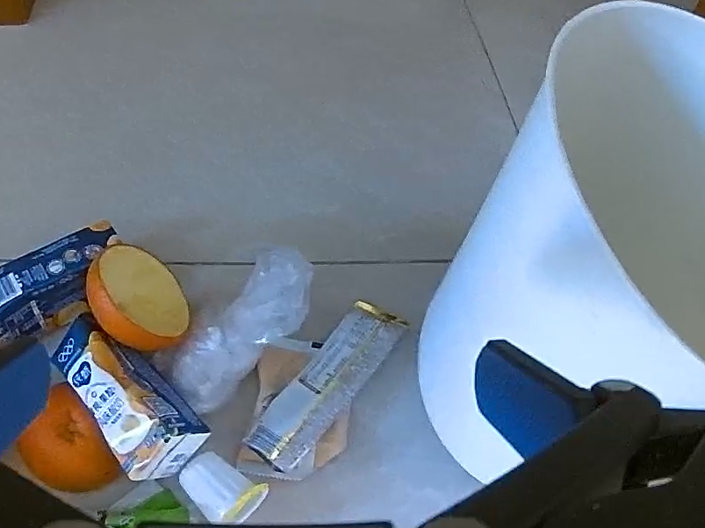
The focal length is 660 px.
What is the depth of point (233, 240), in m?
0.474
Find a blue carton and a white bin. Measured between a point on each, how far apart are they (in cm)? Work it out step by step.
Blue carton: pixel (30, 295), depth ≈ 39.9 cm
White bin: pixel (644, 239), depth ≈ 42.6 cm
Gap across the image ≈ 42.8 cm
Depth gap = 42.6 − 39.9 = 2.7 cm
Straight-line distance = √(gap across the image² + depth gap²) = √(42.8² + 2.7²) = 42.9 cm
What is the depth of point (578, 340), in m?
0.261
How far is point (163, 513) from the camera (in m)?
0.380
